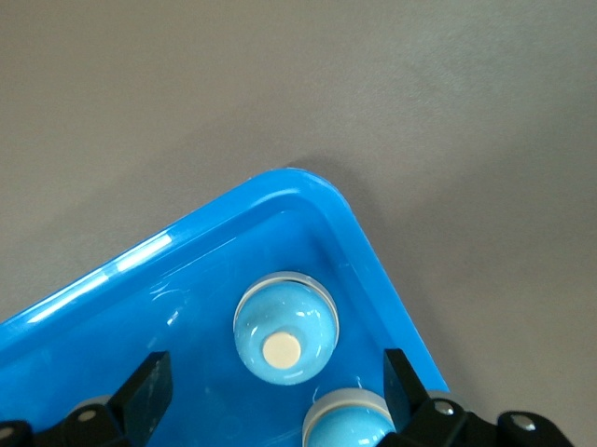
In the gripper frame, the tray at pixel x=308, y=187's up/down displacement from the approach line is 76 mm up.
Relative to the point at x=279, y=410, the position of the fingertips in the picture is higher.
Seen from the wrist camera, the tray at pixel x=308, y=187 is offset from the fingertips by 15 mm to the right.
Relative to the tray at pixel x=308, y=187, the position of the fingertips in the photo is lower.
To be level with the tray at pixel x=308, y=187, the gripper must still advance 27 mm.
